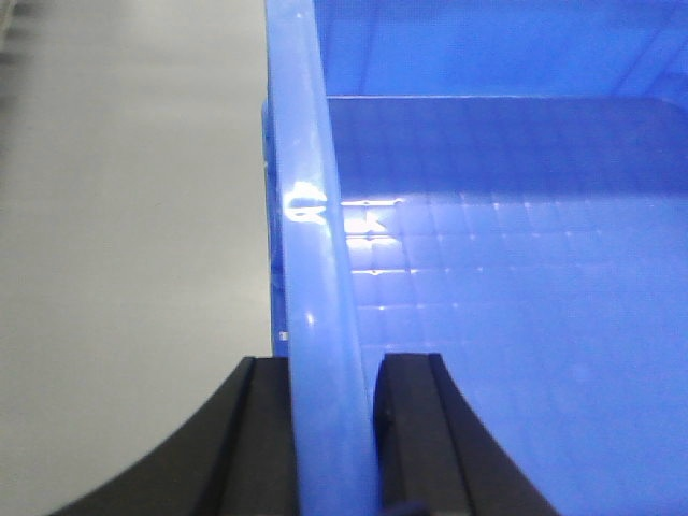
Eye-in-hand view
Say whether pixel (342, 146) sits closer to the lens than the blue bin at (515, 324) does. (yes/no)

no

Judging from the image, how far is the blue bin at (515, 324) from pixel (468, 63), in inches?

6.9

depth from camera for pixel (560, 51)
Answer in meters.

0.353

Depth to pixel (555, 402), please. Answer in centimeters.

27.0

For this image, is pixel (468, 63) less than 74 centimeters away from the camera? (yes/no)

yes

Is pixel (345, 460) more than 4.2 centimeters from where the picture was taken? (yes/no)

yes

